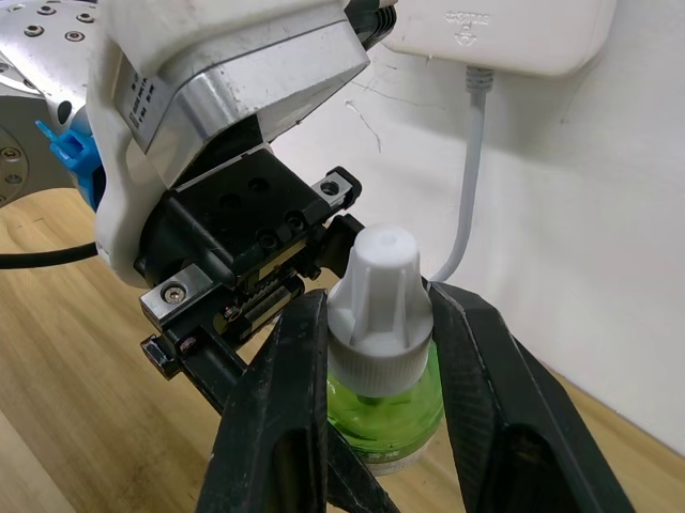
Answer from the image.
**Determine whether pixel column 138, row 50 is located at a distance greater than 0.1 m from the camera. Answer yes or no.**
no

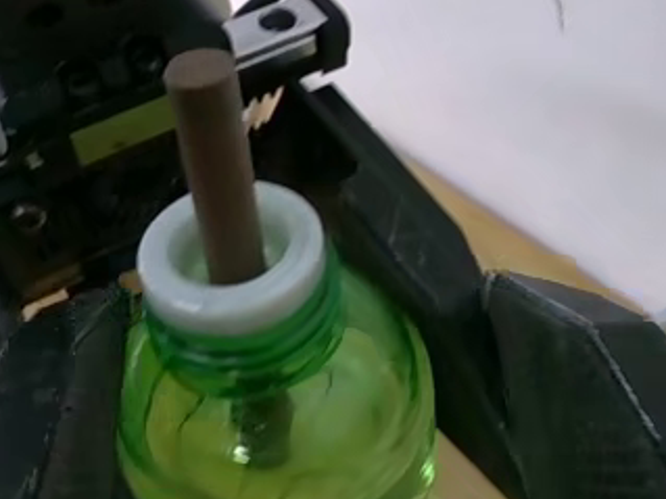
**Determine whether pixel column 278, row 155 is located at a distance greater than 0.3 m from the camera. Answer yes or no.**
no

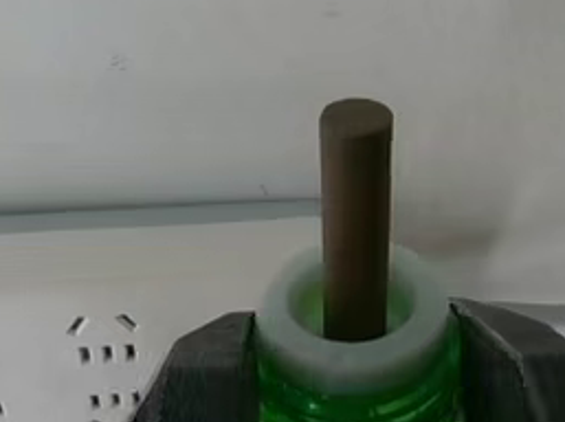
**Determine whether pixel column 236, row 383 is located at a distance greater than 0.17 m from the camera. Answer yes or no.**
no

